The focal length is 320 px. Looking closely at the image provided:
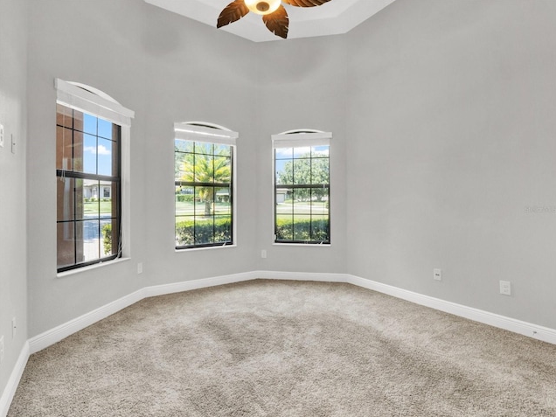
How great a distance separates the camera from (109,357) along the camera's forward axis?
2.38m

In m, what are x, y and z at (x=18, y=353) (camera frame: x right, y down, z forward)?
(-1.73, 0.97, 2.13)

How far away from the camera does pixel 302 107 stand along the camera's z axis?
15.0 ft

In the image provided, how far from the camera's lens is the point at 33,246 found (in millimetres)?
2494

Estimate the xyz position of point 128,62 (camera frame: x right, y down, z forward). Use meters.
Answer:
(-1.64, -1.60, 3.50)

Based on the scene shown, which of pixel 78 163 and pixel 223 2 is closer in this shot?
pixel 78 163

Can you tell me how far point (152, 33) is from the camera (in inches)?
150

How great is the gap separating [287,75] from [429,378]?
405 centimetres

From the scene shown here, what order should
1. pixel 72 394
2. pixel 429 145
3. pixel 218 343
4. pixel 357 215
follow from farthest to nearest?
pixel 357 215 > pixel 429 145 > pixel 218 343 > pixel 72 394

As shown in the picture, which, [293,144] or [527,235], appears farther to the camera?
[293,144]

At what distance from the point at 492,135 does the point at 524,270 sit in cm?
124

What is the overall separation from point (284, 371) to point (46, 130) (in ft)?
8.64

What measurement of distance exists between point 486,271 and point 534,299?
415mm

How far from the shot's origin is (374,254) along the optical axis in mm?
4163

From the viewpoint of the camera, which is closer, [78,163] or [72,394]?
[72,394]

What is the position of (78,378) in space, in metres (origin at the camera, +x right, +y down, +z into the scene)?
(-1.31, 1.12, 2.09)

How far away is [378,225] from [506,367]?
2109mm

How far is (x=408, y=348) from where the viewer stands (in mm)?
2506

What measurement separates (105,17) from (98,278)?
8.60ft

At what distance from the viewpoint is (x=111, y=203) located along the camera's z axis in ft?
11.4

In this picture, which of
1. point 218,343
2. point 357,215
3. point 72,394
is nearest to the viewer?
point 72,394

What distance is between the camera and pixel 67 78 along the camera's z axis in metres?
2.80

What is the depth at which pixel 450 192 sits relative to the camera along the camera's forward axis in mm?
3315
